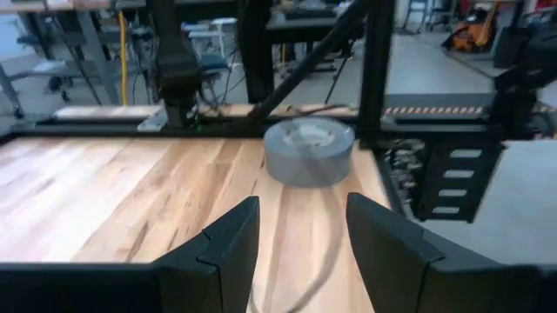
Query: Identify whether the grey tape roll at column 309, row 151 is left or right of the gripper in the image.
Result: right
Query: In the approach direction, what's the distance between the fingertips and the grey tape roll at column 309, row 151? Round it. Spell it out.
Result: twenty-nine centimetres
